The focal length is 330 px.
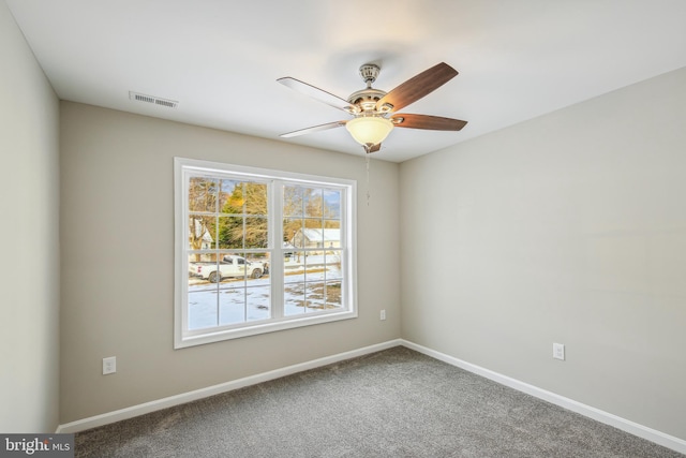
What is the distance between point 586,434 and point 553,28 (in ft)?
9.00

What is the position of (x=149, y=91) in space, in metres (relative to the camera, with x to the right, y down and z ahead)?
(-1.43, -1.02, 2.45)

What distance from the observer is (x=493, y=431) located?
2480mm

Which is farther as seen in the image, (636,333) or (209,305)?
(209,305)

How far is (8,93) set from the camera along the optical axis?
159 centimetres

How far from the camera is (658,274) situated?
2.33 m

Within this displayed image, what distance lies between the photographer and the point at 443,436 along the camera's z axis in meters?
2.44

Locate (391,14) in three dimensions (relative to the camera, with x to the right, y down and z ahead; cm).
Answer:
(24, -107, 165)

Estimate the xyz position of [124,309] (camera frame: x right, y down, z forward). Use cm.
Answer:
(-181, 67, 275)

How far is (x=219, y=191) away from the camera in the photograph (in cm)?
333

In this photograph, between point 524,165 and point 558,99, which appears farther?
point 524,165

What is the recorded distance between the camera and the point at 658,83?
7.63 feet

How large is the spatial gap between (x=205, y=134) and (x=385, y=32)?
6.80 ft

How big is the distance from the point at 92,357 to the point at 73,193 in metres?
1.30

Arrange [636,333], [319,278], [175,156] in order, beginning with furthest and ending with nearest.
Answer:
[319,278]
[175,156]
[636,333]

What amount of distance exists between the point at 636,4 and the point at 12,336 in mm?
3462

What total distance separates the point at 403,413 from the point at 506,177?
2.41 metres

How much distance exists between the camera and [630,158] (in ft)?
8.08

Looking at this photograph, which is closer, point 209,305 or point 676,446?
point 676,446

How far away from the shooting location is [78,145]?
2.61m

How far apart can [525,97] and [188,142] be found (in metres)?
2.93

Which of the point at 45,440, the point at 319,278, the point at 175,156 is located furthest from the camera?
the point at 319,278

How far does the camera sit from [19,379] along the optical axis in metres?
1.73
